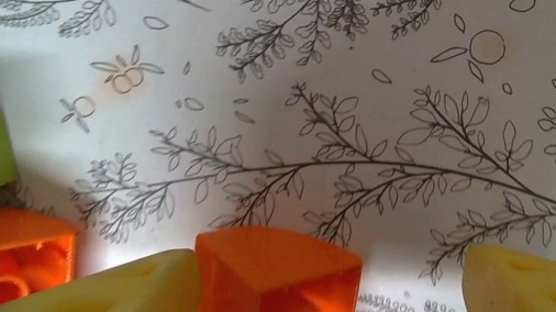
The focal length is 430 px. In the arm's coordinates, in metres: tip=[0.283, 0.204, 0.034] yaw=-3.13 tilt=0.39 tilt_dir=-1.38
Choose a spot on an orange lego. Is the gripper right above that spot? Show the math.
Orange lego: at (281, 288)
Where the gripper would land: (336, 244)
Offset right in the picture: about -0.010 m
Offset up in the picture: about -0.003 m
Picture right, in the arm's axes = (cos(yaw), sin(yaw)) = (cos(-3.13), sin(-3.13)) = (-1.000, -0.012)
Picture up, in the arm's axes = (-sin(yaw), cos(yaw)) = (0.012, -1.000)
Move = offset right * picture right + offset up * picture up = -0.010 * (-1.000, -0.012) + (-0.003) * (0.012, -1.000) = (0.010, 0.003) m
Goal = tip + move = (0.283, 0.204) + (0.010, 0.003) = (0.293, 0.207) m
Distance to move = sqrt(0.010^2 + 0.003^2) = 0.010 m
Lined up (within 0.02 m)? 0.010 < 0.02, so yes
